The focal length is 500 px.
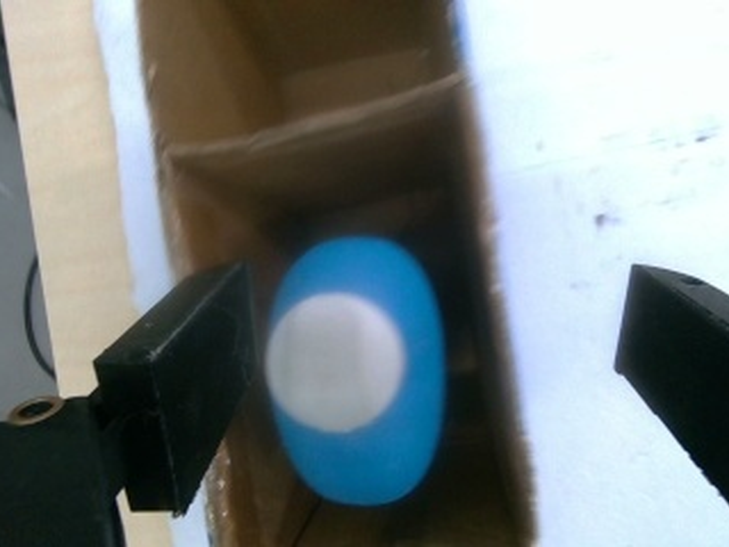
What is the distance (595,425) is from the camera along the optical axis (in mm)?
286

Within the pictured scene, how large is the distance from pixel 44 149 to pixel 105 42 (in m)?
0.090

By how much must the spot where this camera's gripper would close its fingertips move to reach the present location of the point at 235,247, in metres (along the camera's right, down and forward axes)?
(-0.064, -0.018, 0.080)

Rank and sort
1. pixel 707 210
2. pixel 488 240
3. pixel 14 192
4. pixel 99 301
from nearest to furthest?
pixel 488 240 → pixel 707 210 → pixel 99 301 → pixel 14 192

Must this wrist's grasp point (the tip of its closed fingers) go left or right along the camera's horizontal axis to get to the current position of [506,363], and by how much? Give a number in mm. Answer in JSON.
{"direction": "right", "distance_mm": 26}

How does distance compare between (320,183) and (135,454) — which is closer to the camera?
(135,454)

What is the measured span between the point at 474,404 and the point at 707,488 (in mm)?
142

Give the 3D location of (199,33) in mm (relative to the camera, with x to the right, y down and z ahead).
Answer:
(-66, -97, 202)

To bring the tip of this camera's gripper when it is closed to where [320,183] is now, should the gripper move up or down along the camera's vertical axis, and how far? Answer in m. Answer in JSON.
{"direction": "up", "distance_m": 0.048}

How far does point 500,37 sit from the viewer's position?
11.97 inches

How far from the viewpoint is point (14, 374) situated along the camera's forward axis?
3.752 ft

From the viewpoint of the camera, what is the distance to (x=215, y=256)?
175 mm

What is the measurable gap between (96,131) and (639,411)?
1.329 feet

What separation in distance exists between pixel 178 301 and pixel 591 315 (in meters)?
0.265

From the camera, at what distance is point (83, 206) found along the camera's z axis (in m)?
0.362

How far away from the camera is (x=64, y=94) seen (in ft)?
1.200

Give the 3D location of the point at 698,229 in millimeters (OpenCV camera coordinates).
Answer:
(197, -26, 281)

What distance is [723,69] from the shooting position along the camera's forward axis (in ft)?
0.925

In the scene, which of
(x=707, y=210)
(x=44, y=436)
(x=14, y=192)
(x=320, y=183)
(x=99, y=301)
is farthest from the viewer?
(x=14, y=192)

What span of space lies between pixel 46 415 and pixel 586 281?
28.4 centimetres

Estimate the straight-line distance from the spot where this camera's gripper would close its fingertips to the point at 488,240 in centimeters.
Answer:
4.1

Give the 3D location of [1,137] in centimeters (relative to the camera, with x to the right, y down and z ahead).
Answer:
(-83.3, -31.1, 116.9)

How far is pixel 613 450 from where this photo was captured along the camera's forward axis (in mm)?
284

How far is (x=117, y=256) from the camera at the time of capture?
14.05 inches

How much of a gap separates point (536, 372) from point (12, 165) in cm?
129.3
